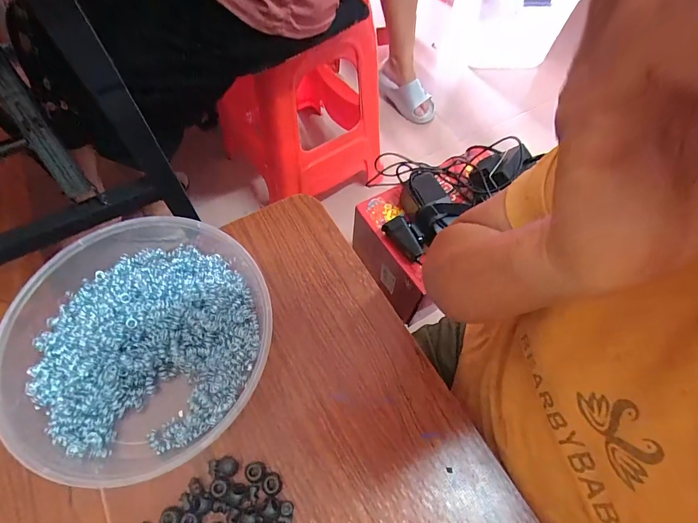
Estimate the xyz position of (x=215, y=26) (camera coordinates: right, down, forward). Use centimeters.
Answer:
(-21.7, -37.6, 58.9)

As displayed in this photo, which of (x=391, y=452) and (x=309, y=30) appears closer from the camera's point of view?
(x=391, y=452)

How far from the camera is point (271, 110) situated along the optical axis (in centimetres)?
76.2

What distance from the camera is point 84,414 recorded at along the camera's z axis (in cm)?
27.3

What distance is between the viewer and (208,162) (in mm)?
1001

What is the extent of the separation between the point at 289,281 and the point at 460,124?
1342 millimetres

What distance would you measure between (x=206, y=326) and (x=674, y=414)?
12.33 inches

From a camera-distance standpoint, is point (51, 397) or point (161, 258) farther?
point (161, 258)

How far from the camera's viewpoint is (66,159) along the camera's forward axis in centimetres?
40.3

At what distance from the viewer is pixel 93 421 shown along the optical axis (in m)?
0.274

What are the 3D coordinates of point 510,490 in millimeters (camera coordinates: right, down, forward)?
(123, 177, 278)

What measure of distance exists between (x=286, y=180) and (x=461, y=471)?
857mm

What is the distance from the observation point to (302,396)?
12.02 inches

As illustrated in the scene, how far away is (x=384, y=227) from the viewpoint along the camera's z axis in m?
0.589

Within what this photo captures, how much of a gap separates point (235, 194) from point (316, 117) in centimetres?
44.5

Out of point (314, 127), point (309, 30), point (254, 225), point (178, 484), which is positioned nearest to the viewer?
point (178, 484)

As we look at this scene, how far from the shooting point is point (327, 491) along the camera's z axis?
0.898 ft

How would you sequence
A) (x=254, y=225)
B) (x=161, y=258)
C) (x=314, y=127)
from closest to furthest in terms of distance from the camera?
(x=161, y=258), (x=254, y=225), (x=314, y=127)

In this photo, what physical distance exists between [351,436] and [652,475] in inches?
7.46

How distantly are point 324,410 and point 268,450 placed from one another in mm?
55

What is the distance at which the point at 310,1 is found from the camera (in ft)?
1.900

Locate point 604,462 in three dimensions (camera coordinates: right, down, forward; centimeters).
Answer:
(16.0, 12.8, 23.5)

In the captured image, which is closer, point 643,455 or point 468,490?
point 643,455
